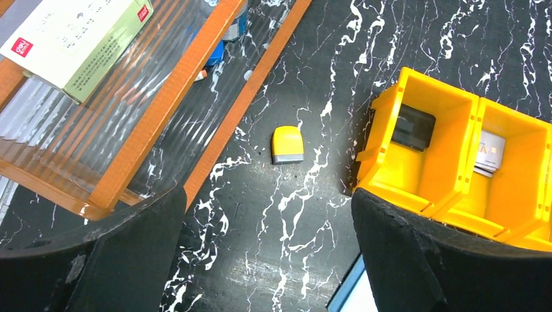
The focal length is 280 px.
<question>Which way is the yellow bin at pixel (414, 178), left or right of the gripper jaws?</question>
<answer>right</answer>
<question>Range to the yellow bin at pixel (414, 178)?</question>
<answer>~440 mm</answer>
